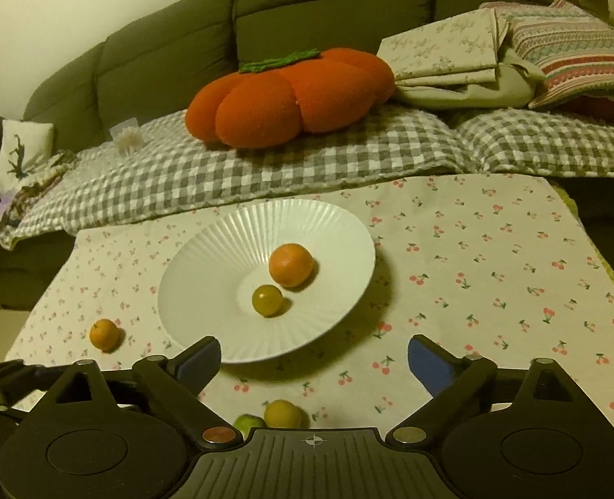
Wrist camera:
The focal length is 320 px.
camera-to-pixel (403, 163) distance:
0.409 metres.
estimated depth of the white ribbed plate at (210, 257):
0.345 metres.
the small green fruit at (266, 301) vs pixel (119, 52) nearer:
The small green fruit at (266, 301).
